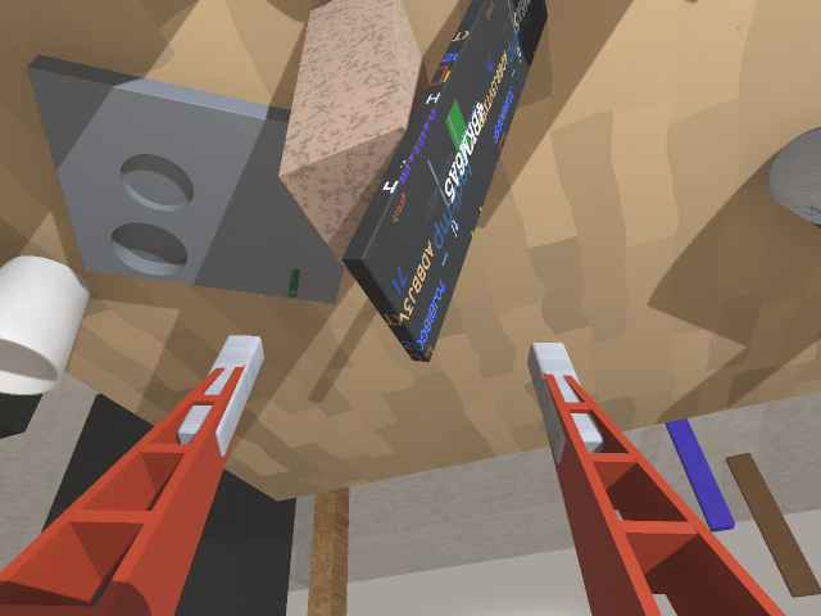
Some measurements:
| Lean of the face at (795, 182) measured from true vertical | 0° |
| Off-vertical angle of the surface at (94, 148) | 90° |
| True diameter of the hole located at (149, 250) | 4.9 cm |
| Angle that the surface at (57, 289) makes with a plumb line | 5° |
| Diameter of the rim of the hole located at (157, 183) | 4.2 cm |
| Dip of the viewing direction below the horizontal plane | 41° |
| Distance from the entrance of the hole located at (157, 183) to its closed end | 0.6 cm |
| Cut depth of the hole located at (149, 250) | 1.3 cm |
